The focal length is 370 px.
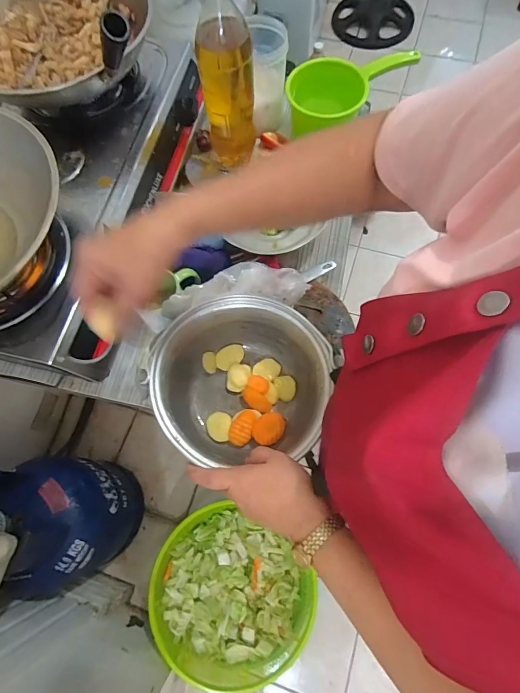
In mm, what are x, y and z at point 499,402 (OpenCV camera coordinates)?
(122, 29, 191)

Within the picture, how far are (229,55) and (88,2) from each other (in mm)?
352

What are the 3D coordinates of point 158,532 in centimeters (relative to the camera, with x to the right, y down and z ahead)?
(-32.6, 60.0, 117.9)

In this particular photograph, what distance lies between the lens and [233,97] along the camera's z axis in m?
0.64

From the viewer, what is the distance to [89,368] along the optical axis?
1.871 ft

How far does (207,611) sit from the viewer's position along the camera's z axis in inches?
37.34

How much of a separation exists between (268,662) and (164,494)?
53.9cm

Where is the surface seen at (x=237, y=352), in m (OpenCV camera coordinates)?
(-0.036, 0.011, 0.579)

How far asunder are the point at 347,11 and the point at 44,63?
6.072 feet

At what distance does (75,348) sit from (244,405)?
0.27m

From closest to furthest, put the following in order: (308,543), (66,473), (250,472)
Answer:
(308,543)
(250,472)
(66,473)

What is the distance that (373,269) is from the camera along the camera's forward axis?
1380mm

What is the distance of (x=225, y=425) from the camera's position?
546 mm

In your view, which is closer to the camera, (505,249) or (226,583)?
(505,249)

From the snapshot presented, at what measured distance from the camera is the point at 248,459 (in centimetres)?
43.3

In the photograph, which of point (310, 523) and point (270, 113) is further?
point (270, 113)

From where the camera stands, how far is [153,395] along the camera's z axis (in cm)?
44.8

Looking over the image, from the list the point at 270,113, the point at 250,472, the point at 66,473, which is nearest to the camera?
the point at 250,472

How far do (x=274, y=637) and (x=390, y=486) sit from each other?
1.00m

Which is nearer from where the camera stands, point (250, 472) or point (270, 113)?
point (250, 472)

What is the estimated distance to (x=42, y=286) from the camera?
1.953 feet

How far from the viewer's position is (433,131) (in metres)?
0.28

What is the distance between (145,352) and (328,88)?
0.63m
